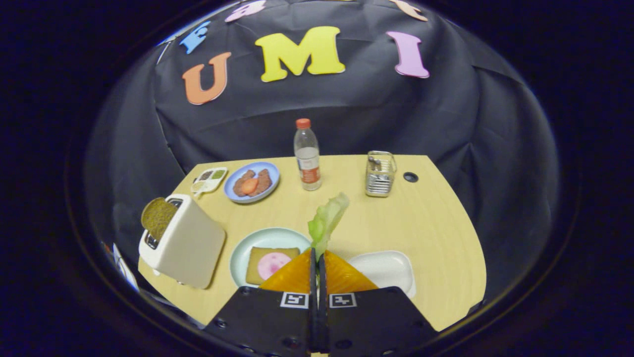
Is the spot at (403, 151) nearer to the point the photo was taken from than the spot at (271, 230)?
no
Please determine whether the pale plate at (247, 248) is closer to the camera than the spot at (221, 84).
yes
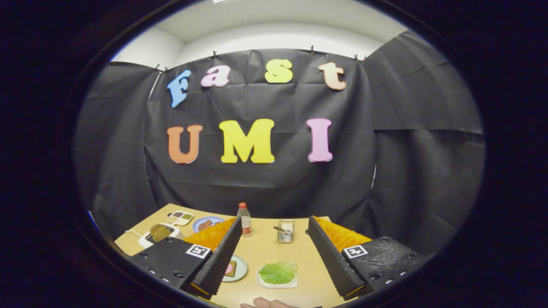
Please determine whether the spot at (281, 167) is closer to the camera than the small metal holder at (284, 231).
no
